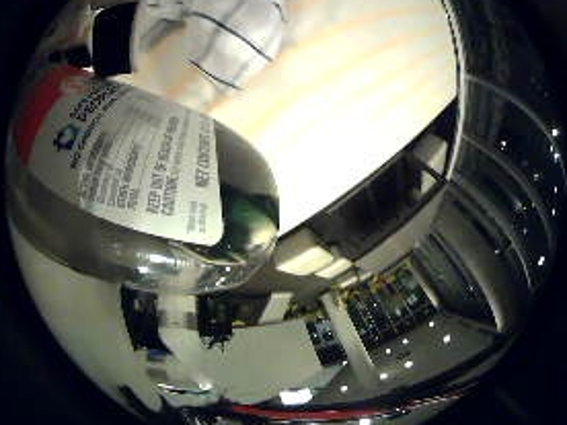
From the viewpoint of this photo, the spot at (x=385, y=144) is thirty-four centimetres away.
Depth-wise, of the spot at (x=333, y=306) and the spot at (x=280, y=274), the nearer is the spot at (x=280, y=274).
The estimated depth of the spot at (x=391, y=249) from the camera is one hundred twenty-three centimetres.
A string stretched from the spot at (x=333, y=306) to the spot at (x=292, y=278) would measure three hundred fourteen centimetres.
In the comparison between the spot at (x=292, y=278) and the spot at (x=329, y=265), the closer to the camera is the spot at (x=329, y=265).
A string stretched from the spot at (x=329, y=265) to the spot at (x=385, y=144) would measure two hundred twenty-three centimetres.
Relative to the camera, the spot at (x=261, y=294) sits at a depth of three hundred thirty-seven centimetres.
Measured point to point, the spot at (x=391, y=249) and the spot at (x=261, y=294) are two hundred ninety-six centimetres apart.
